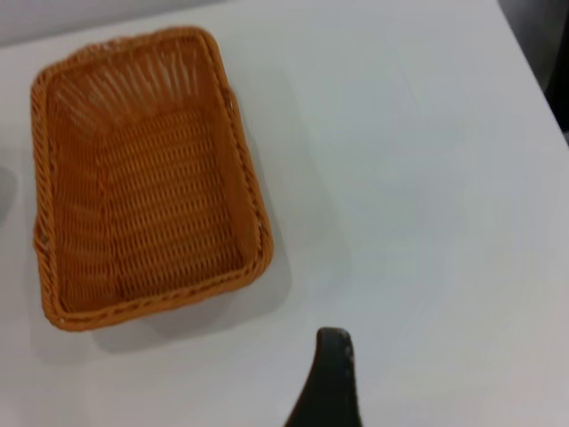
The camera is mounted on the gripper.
Looking at the spot at pixel (x=177, y=213) and the spot at pixel (x=237, y=38), what sits nearer the lens is the spot at pixel (x=177, y=213).
From the lens, the spot at pixel (x=152, y=238) is about 54.4cm away.
The depth of the spot at pixel (x=57, y=160) is 52.2cm.
Measured from the camera, the spot at pixel (x=132, y=92) is 59.5cm away.
The spot at pixel (x=87, y=253) is at a depth of 51.1cm.
The distance between the camera and the spot at pixel (x=175, y=52) comes out to 56.8cm.
